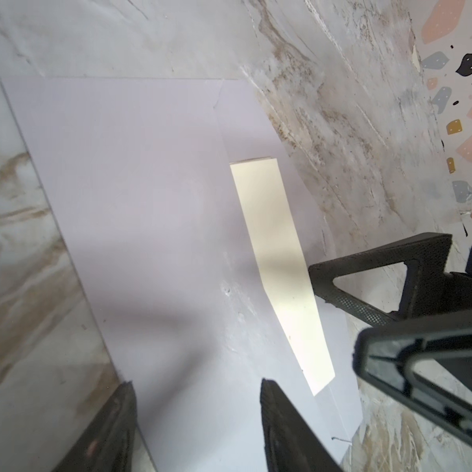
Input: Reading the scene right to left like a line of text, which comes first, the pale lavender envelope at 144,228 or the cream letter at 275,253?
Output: The cream letter.
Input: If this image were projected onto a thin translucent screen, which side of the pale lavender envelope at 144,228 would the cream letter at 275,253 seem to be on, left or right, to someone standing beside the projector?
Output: Right.
